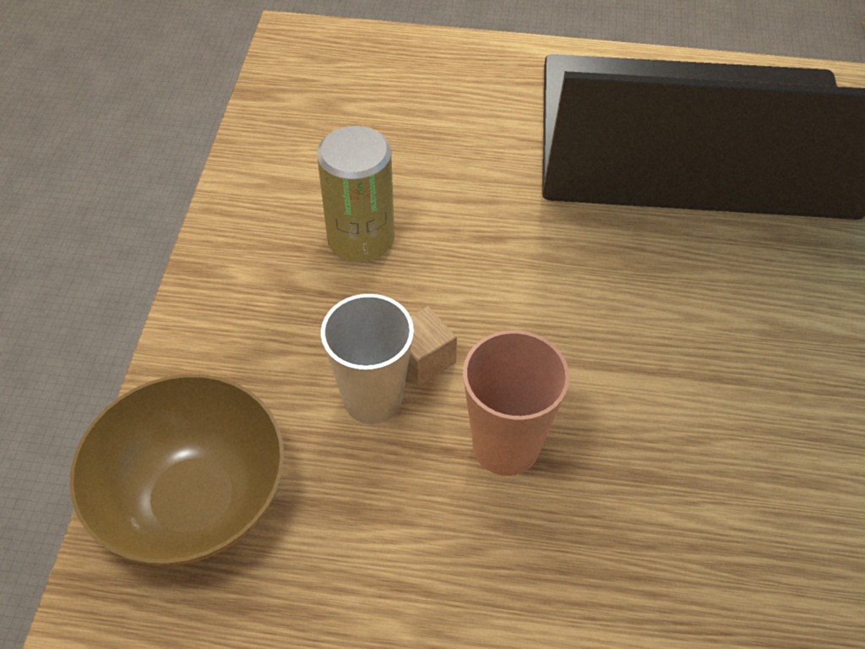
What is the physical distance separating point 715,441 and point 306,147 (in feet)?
1.691

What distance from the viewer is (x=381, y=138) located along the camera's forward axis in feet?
2.860

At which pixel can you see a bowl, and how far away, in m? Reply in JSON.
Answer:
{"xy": [176, 469], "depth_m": 0.809}

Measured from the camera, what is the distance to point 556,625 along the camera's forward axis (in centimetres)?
73.8

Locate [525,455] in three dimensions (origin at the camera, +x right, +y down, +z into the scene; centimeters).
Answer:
(7.4, 10.4, 77.8)

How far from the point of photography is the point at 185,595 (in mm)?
750

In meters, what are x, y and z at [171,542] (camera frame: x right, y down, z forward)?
(-0.205, 0.171, 0.769)

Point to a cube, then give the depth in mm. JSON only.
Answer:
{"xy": [430, 346], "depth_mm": 836}

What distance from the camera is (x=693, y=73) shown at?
3.588 feet

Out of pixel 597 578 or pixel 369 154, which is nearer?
pixel 597 578

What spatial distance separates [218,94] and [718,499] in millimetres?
1544

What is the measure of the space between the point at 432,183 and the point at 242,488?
0.383 m

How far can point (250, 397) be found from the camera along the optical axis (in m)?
0.789

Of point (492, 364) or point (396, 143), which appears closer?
point (492, 364)

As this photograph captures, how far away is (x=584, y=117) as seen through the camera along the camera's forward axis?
0.850 m

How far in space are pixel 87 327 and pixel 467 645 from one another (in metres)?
1.164

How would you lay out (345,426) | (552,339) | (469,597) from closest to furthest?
(469,597) < (345,426) < (552,339)

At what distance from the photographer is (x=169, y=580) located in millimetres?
757

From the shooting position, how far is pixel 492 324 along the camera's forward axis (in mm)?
903
